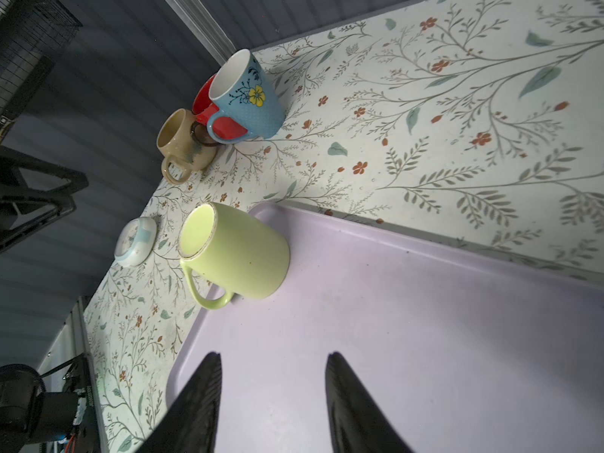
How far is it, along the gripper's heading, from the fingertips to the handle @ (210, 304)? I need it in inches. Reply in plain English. Along where the gripper points, the separation between its tips and the handle @ (210, 304) is 7 in.
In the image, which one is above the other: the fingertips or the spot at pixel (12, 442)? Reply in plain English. The fingertips appear above the spot at pixel (12, 442) in the image.
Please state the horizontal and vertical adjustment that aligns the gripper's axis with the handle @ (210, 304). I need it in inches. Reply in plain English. In the tool frame, pointing the fingers straight at the handle @ (210, 304) calls for a shift of 3 in left and 5 in down.
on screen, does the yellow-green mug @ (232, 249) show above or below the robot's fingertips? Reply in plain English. The yellow-green mug @ (232, 249) appears above the robot's fingertips in the shot.
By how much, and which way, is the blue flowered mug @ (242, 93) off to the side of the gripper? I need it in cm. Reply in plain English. The side-to-side move that centers the gripper on the blue flowered mug @ (242, 93) is 4 cm left.
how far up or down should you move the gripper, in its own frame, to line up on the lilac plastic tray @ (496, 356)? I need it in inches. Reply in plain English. In the tool frame, the vertical correction needed to align with the lilac plastic tray @ (496, 356) is 2 in down.
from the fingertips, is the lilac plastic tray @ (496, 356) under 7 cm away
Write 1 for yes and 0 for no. 0
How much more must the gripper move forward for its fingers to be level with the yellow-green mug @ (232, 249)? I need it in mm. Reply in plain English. Ignoring sideways offset, the yellow-green mug @ (232, 249) is ahead of the fingertips along the tool axis by 139 mm.
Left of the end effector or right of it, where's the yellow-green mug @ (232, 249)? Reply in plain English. In this image, the yellow-green mug @ (232, 249) sits on the gripper's left.
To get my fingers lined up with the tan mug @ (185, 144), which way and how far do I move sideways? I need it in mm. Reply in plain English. The left/right gap between the gripper fingers and the tan mug @ (185, 144) measures 152 mm left.
